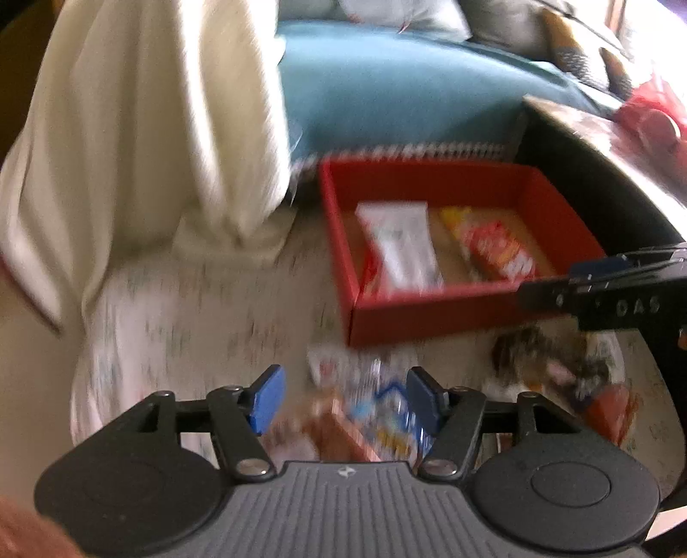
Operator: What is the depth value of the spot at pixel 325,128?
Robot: I'd estimate 11.2 in.
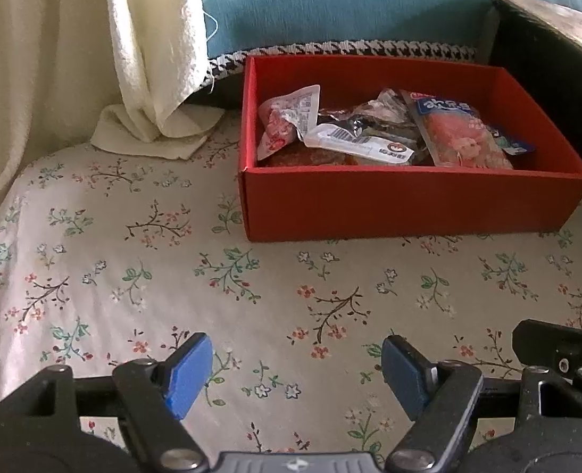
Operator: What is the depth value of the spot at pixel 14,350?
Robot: I'd estimate 8.9 in.
